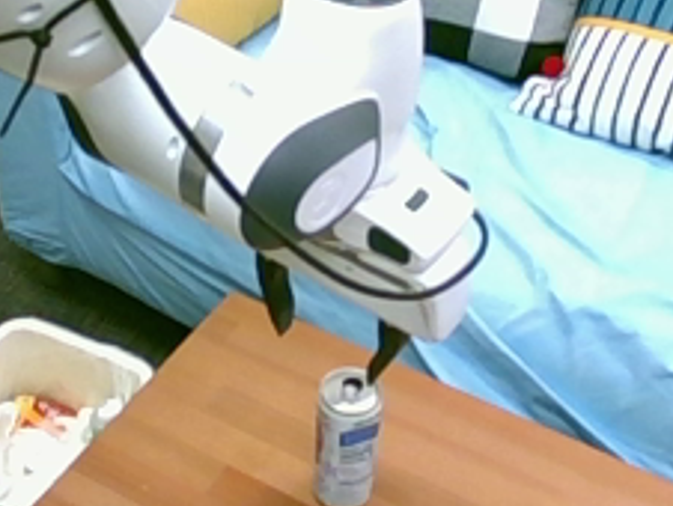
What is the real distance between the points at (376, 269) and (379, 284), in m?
0.01
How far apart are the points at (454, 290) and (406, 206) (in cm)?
7.0
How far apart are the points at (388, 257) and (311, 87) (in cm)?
16.3
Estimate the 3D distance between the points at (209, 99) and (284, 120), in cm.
4.6
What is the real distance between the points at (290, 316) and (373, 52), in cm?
31.7
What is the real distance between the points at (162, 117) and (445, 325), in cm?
25.5
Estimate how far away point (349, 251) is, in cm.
81.9
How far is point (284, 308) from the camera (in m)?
0.93
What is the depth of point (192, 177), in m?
0.67
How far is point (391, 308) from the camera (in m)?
0.82
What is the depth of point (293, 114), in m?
0.64
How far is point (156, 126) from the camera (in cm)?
67.2
